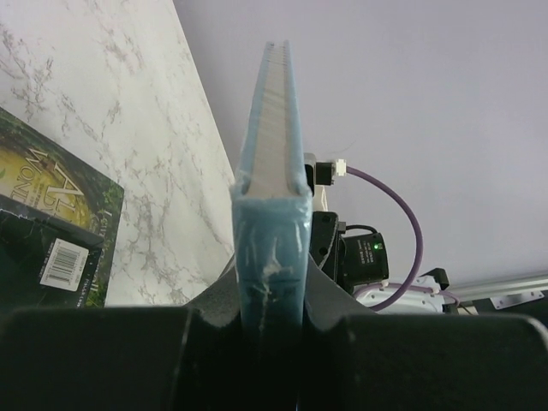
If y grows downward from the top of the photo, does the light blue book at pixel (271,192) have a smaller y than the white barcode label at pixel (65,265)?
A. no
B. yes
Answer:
B.
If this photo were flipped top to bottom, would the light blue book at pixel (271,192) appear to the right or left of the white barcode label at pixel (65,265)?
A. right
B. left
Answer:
A.
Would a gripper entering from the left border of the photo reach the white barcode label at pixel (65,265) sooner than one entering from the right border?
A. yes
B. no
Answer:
A.
